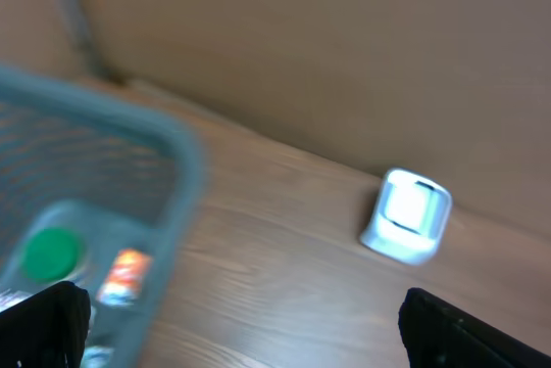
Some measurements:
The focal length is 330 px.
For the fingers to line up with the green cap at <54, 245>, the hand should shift 24 centimeters to the left.
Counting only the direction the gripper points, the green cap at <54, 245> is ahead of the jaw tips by 27 centimeters.
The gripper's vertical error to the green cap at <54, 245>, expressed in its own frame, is 18 centimeters down.
